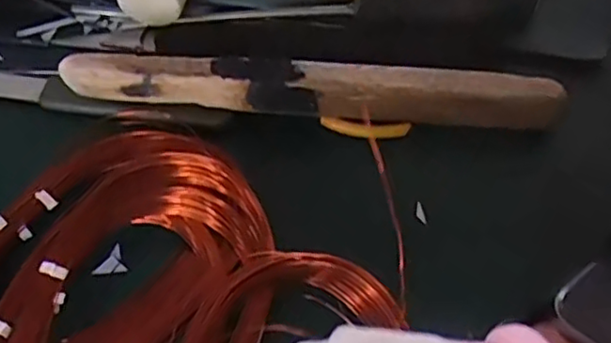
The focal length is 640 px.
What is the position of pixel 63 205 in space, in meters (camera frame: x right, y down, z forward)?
(-0.131, 0.018, 0.348)

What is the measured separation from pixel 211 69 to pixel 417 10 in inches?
5.10

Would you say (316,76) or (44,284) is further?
(316,76)

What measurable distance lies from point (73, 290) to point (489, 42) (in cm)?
27.6

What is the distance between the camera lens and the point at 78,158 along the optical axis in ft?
1.134

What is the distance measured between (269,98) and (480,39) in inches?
5.28

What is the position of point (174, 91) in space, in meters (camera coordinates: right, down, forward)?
(-0.073, -0.045, 0.358)

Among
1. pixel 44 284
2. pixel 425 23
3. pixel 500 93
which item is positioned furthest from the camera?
pixel 425 23

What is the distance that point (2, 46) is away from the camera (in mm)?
429

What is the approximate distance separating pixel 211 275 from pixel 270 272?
1.47 inches

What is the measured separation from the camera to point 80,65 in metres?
0.358

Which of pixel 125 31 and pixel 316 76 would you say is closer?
pixel 316 76

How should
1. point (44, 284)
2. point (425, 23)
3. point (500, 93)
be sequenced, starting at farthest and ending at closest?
1. point (425, 23)
2. point (500, 93)
3. point (44, 284)

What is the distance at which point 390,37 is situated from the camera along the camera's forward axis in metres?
0.397

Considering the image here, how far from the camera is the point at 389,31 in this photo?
0.396 metres

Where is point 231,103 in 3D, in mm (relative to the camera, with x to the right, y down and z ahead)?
(-42, -38, 363)

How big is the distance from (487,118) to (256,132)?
16.4 cm

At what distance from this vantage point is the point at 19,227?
35.0 cm

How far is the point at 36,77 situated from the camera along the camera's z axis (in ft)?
1.320

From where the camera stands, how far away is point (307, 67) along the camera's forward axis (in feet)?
1.166

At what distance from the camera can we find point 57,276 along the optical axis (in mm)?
309

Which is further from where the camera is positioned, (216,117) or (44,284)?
(216,117)

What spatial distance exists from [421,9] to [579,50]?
3.76 inches
